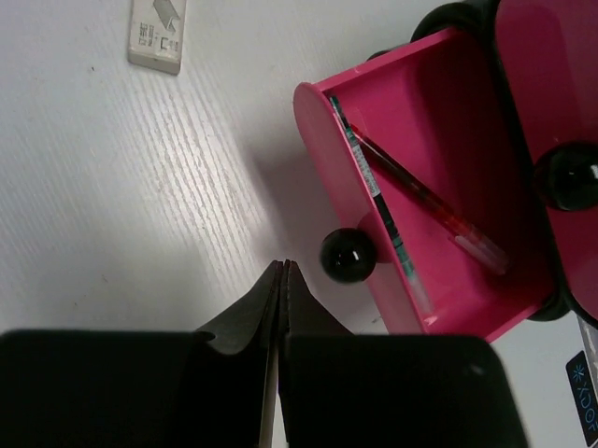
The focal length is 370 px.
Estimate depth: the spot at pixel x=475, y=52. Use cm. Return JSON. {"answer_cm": 19.7}
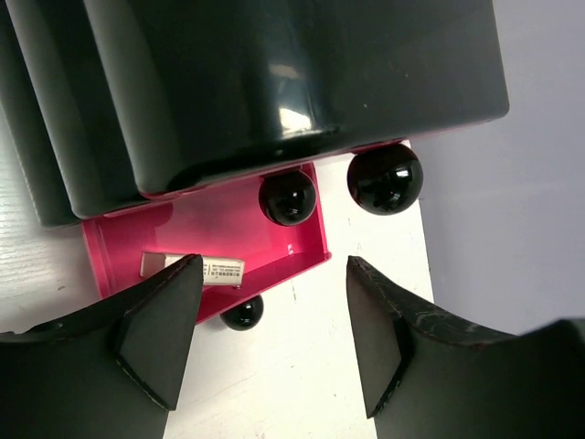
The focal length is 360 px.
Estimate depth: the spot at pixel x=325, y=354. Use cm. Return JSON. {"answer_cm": 34.1}
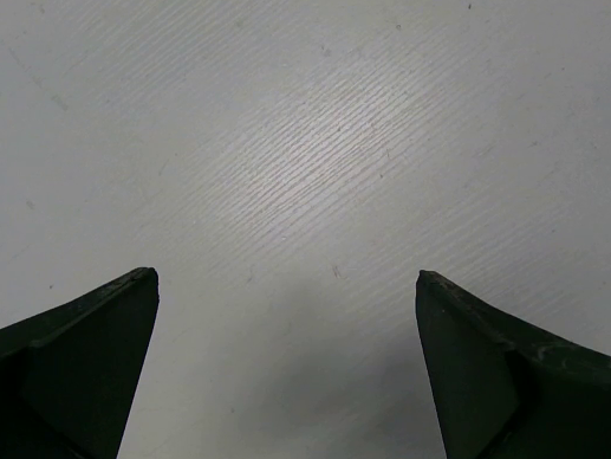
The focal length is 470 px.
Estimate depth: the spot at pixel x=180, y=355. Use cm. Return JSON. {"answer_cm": 26.6}
